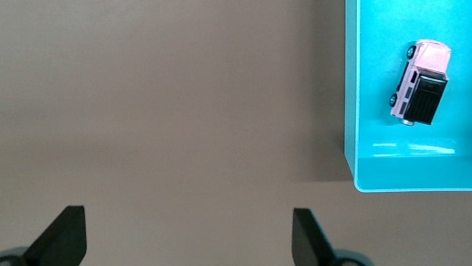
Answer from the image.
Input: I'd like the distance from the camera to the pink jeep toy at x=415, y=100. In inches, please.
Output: Depth: 20.7 inches.
